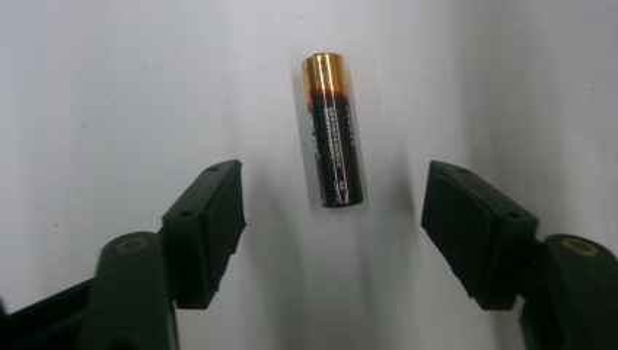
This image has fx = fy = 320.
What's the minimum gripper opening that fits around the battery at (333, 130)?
1.3 centimeters.

